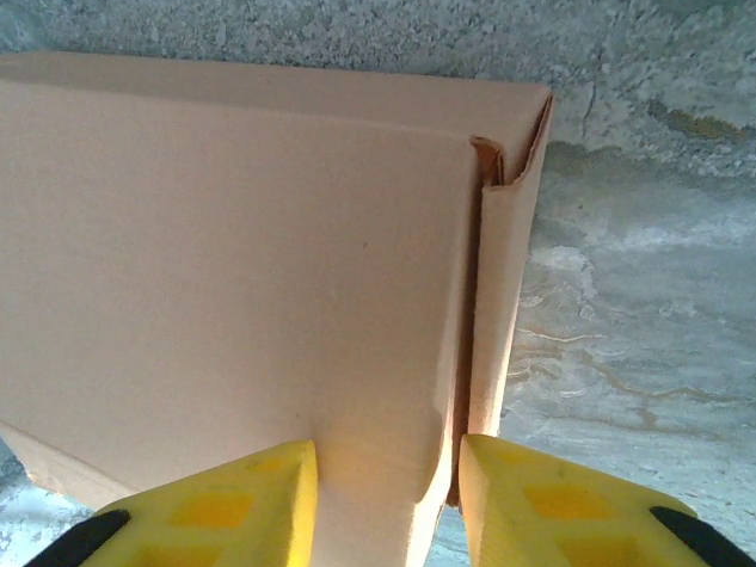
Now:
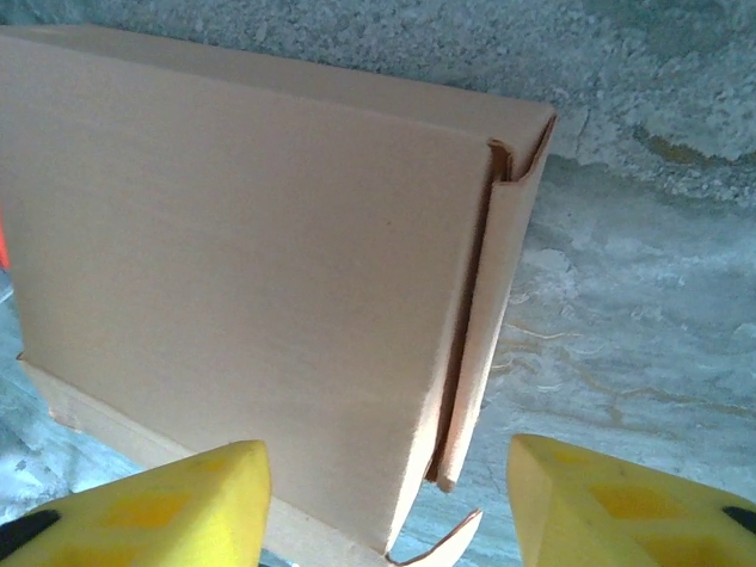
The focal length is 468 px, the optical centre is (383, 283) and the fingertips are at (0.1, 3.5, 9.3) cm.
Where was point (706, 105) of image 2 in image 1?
[734, 68]
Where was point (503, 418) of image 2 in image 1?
[525, 426]
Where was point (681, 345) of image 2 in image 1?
[719, 341]
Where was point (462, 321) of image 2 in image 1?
[465, 343]
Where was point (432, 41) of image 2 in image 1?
[408, 25]
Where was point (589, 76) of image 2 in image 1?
[592, 48]
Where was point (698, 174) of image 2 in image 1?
[728, 150]
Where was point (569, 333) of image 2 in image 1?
[590, 335]
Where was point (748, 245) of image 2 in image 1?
out of view
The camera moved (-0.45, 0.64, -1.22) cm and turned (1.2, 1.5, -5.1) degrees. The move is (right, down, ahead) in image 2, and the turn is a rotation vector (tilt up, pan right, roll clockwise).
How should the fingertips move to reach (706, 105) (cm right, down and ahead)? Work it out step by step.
Same point in image 1: (734, 68)
Lens distortion: small
Without the rotation = (734, 68) rotated by (-1.2, -1.5, 5.1) degrees = (729, 114)
Parallax in x = 729 - 706 = 23 px
Pixels from centre = 729 - 383 = 346 px
Depth = (focal length * move right - pixels from centre * move ahead) / parallax = (468 * (-0.45) - 346 * (-1.22)) / 23 = (-210.6 - (-422.12)) / 23 = 211.52 / 23 = 9.2 cm
Right of the camera = (x - centre x) * depth / focal length = (706 - 383) * 9.2 / 468 = 6.3 cm
Down from the camera = (y - centre y) * depth / focal length = (105 - 283) * 9.2 / 468 = -3.5 cm
From the fingertips = (right, down, depth) - fingertips = (6.3, -3.5, 9.2) - (0.1, 3.5, 9.3) = (6.2, -7.0, -0.1) cm
Would the fingertips close on that exact spot? no
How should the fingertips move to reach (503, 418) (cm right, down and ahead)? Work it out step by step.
Same point in image 1: (525, 426)
Lens distortion: small
Without the rotation = (525, 426) rotated by (-1.2, -1.5, 5.1) degrees = (499, 447)
Parallax in y = 447 - 418 = 29 px
Pixels from centre = 447 - 283 = 164 px
Depth = (focal length * move down - pixels from centre * move ahead) / parallax = (468 * 0.64 - 164 * (-1.22)) / 29 = (299.52 - (-200.08)) / 29 = 499.6 / 29 = 17.2 cm
Right of the camera = (x - centre x) * depth / focal length = (503 - 383) * 17.2 / 468 = 4.4 cm
Down from the camera = (y - centre y) * depth / focal length = (418 - 283) * 17.2 / 468 = 5.0 cm
From the fingertips = (right, down, depth) - fingertips = (4.4, 5.0, 17.2) - (0.1, 3.5, 9.3) = (4.3, 1.5, 7.9) cm
Would the fingertips close on that exact spot? no
